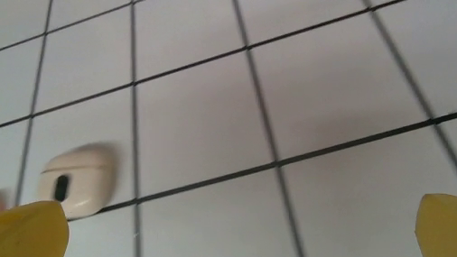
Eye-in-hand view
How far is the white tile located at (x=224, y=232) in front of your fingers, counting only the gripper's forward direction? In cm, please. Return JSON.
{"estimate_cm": 8.7}
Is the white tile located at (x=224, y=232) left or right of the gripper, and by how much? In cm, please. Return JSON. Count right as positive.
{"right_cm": -0.6}
